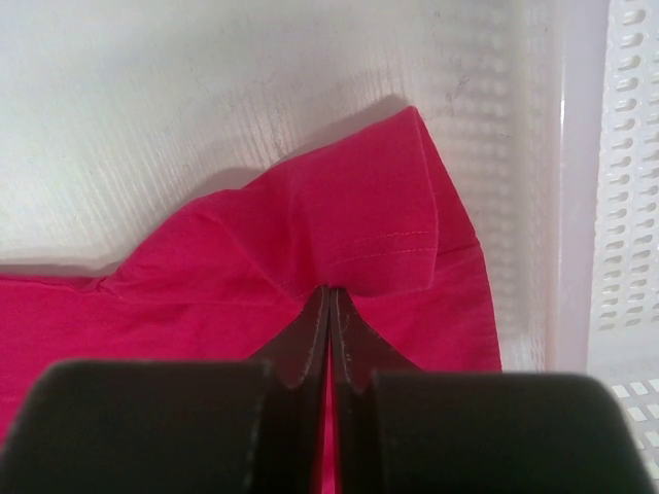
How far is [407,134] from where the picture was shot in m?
0.18

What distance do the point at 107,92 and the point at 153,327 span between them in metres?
0.14

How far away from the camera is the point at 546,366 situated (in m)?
0.27

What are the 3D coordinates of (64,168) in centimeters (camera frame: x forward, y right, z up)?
(21.4, -14.4, 4.5)

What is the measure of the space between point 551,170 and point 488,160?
3.5cm

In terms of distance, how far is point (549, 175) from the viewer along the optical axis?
213 millimetres

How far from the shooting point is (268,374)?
0.04 metres

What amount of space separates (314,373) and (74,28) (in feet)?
0.68

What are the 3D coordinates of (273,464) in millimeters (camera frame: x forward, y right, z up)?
(41, -6, -22)

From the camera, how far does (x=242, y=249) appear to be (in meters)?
0.21

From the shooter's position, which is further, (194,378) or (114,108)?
(114,108)

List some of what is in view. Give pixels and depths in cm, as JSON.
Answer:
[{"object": "pink sleeve", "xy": [360, 221], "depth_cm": 16.3}]

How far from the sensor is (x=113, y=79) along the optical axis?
7.72 inches

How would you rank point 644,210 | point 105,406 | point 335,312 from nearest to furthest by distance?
point 105,406
point 335,312
point 644,210

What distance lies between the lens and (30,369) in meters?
0.26

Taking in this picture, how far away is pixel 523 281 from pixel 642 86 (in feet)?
0.38

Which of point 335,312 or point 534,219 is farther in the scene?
point 534,219

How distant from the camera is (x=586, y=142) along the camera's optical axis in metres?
0.21
